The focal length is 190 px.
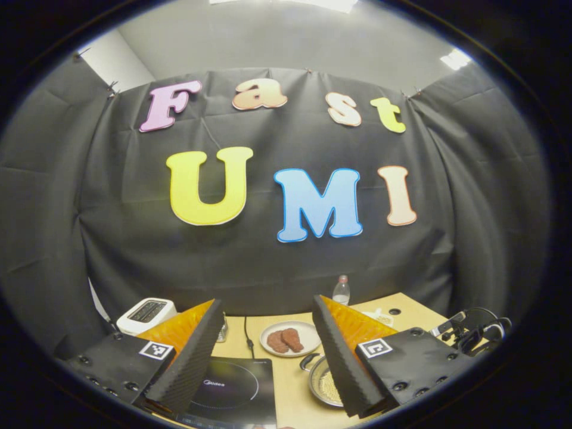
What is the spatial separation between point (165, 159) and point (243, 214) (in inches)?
16.78

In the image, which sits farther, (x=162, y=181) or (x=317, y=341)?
(x=162, y=181)

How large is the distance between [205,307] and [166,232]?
0.643 m

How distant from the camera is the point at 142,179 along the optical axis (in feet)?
1.999

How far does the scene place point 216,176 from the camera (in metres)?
0.687

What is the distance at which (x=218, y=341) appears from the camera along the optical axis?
1.592 ft

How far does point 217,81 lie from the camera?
2.356 feet

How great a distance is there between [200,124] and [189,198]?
38.1cm

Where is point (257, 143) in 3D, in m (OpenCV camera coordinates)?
(-0.111, -0.327, 0.722)

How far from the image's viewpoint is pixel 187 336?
0.078 metres

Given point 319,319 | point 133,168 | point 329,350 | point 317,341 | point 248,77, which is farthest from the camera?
point 248,77

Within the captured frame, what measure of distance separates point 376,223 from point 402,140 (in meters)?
0.590

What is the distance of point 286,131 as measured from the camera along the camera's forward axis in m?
0.747

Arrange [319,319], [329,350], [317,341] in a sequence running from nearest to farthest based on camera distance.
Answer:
[329,350] → [319,319] → [317,341]

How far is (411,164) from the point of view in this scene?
84.5 cm

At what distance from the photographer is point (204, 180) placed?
2.218 feet

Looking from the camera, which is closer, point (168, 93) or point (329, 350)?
point (329, 350)

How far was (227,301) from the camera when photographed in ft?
2.223

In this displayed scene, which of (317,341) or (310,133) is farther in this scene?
(310,133)

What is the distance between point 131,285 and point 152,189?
509 mm

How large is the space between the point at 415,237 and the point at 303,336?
2.393 ft

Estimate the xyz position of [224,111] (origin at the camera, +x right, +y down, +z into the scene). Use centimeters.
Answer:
(-26.2, -53.3, 70.9)

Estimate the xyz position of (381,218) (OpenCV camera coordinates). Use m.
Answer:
(0.428, 0.021, 0.775)
